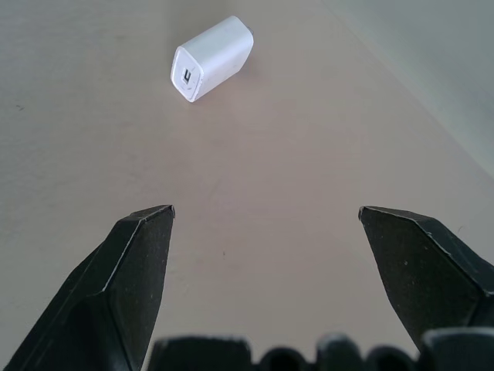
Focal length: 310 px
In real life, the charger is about 57 mm long.
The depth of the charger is 171 mm.
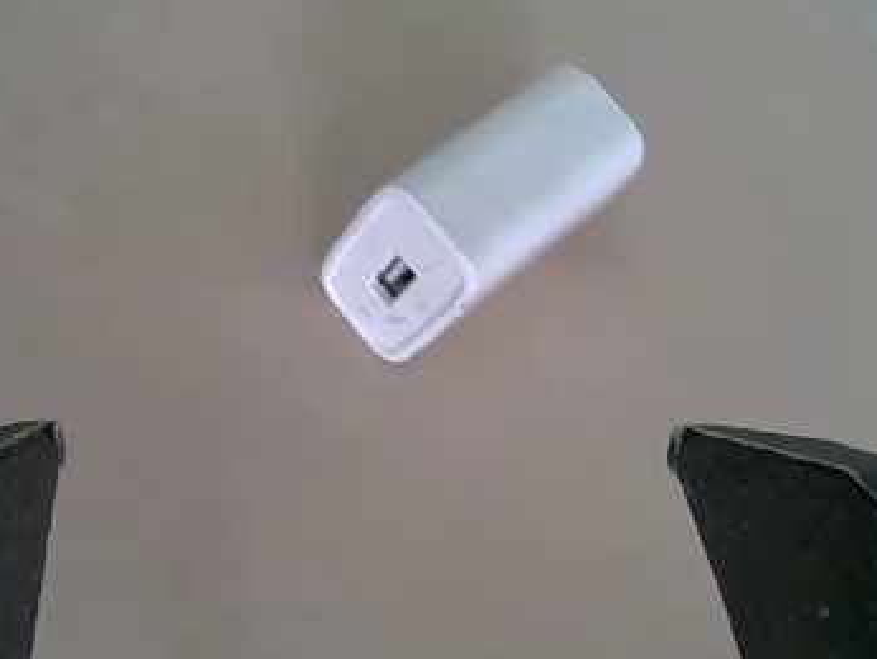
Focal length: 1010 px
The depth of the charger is 153 mm.
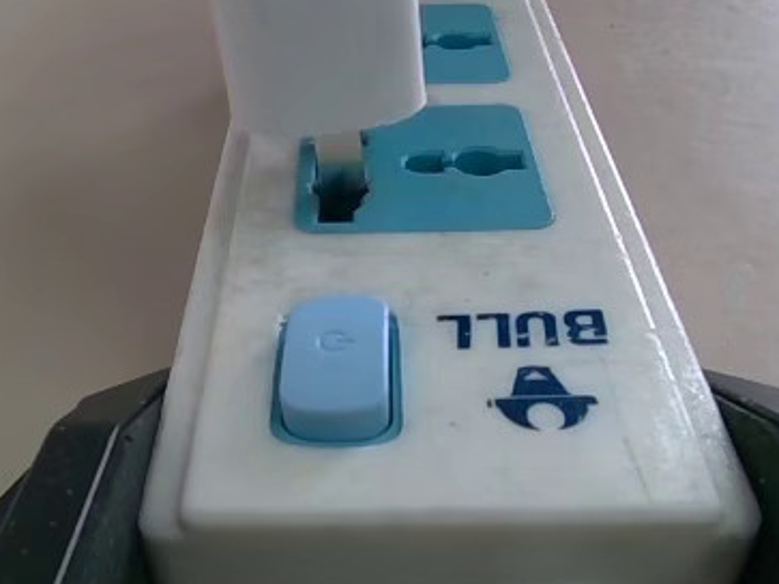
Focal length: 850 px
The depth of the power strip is 86 mm.
